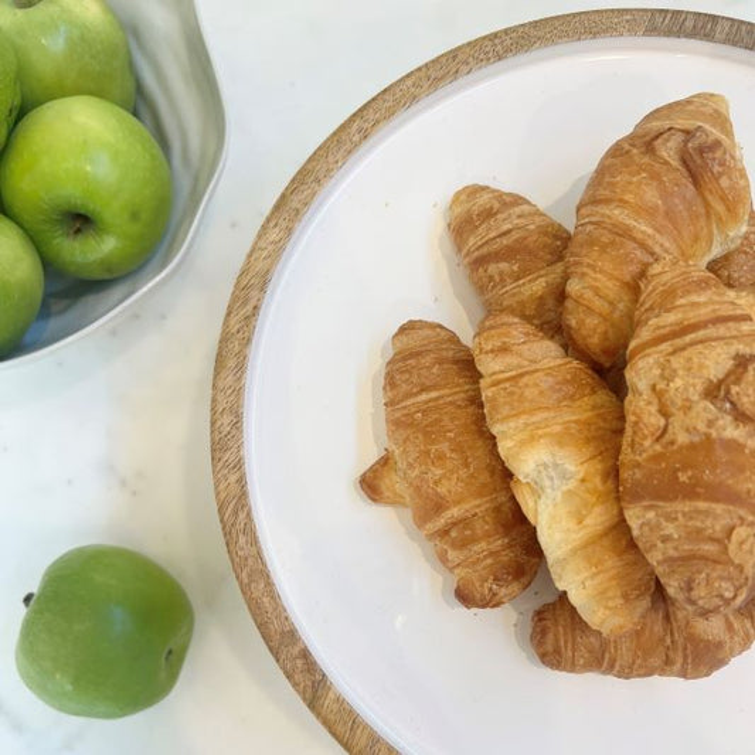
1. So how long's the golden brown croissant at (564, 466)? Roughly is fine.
Best guess, 13 cm.
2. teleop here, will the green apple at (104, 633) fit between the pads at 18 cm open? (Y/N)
Y
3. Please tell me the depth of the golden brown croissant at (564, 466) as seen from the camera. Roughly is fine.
That's 50 cm.
